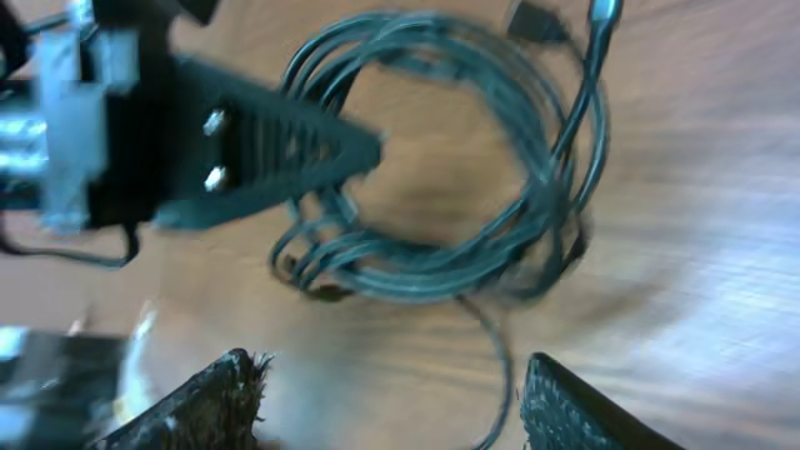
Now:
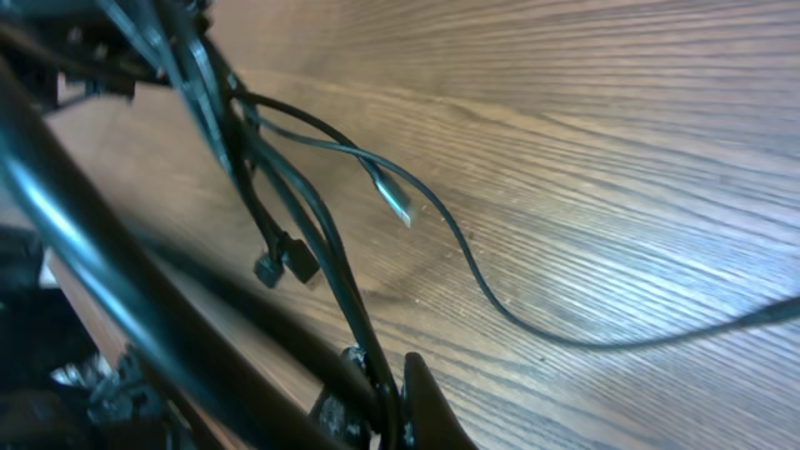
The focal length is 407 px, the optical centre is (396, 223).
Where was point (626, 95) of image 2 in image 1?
[650, 94]
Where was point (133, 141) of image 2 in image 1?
[199, 240]
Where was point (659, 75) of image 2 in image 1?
[676, 69]
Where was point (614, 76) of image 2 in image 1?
[633, 80]
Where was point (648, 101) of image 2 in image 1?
[672, 94]
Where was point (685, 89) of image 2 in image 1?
[706, 75]
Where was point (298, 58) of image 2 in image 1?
hidden
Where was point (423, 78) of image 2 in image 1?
[454, 124]
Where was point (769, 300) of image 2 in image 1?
out of view
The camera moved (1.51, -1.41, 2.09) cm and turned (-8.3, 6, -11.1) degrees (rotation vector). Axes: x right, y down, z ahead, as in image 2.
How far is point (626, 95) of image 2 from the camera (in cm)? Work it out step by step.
Same point in image 1: (650, 94)
Lens distortion: small
Corrected for the turn = (650, 94) rotated by (8.3, -6, 11.1) degrees = (630, 84)
Disparity in y = 84 − 95 = -11 px
Pixels from centre = 84 − 223 = -139 px
Depth = (focal length × move down − pixels from centre × move ahead) / disparity = (407 × (-1.41) − (-139) × 2.09) / (-11) = (-573.87 − (-290.51)) / (-11) = -283.36 / (-11) = 25.8 cm
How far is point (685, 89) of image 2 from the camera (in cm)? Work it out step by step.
Same point in image 1: (706, 75)
Lens distortion: small
Corrected for the turn = (706, 75) rotated by (8.3, -6, 11.1) degrees = (684, 78)
Disparity in y = 78 − 89 = -11 px
Pixels from centre = 78 − 223 = -145 px
Depth = (focal length × move down − pixels from centre × move ahead) / disparity = (407 × (-1.41) − (-145) × 2.09) / (-11) = (-573.87 − (-303.05)) / (-11) = -270.82 / (-11) = 24.6 cm
